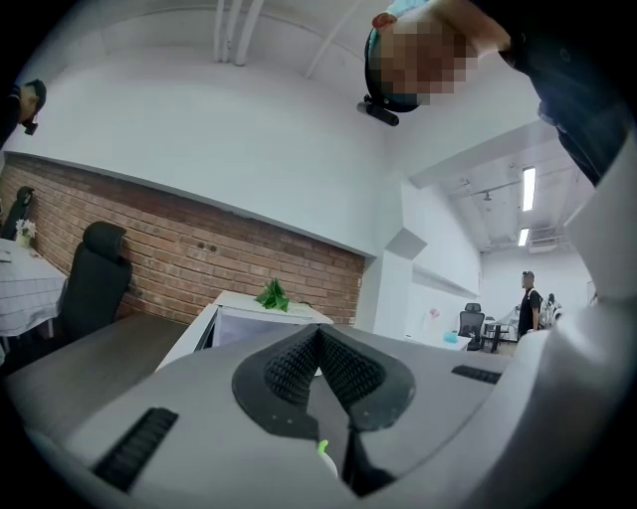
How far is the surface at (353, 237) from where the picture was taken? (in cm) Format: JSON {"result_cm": 101.7}
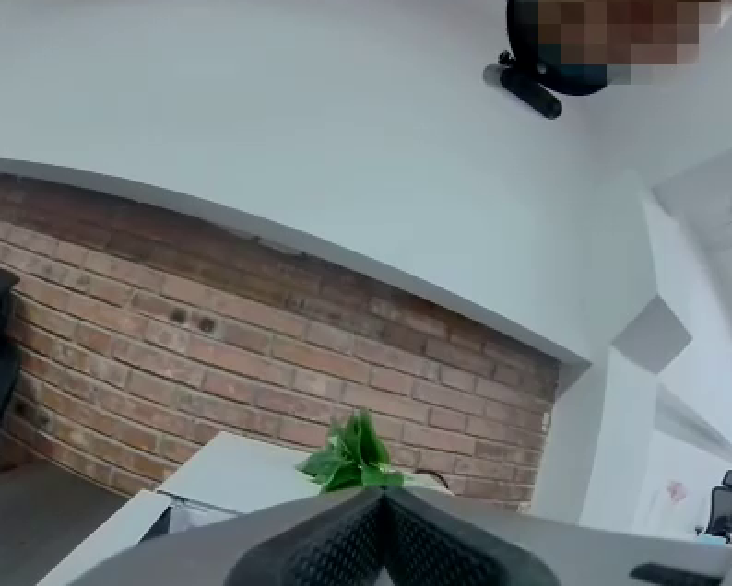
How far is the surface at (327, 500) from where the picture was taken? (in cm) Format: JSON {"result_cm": 8.3}
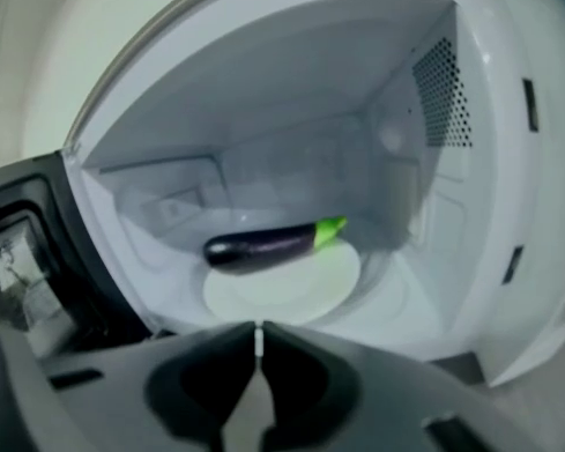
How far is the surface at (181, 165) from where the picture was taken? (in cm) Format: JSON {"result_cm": 24.8}
